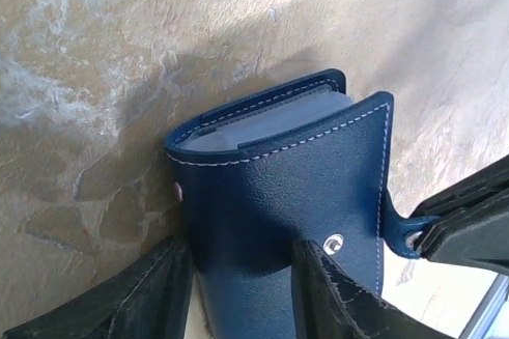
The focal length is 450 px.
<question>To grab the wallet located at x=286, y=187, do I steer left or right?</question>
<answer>Pretty sure it's right.</answer>
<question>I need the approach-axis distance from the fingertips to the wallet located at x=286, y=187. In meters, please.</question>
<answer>0.007 m more.</answer>
